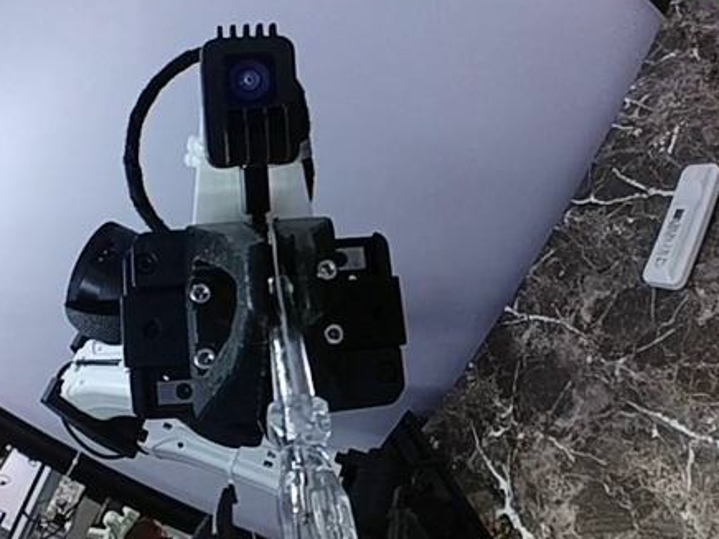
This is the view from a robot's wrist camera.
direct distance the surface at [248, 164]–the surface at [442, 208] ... 52.3 cm
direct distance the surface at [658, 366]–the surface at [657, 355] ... 1.3 cm
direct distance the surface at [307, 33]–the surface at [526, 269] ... 41.8 cm
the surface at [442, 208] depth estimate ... 70.2 cm
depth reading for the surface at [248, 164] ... 20.1 cm
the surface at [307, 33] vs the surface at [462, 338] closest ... The surface at [307, 33]
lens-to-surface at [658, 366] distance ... 44.4 cm
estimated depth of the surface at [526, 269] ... 74.9 cm
